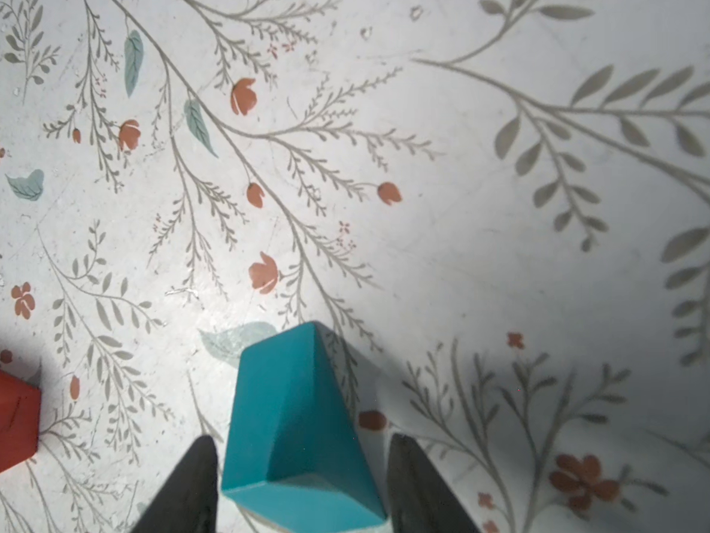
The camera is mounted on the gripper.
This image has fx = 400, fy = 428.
Where along the depth axis is the teal wedge seen at <297, 426>, counting from the camera?
10.4 cm.

Relative to my fingertips, how far to the side is the teal wedge seen at <297, 426>?
Left 0.3 cm.

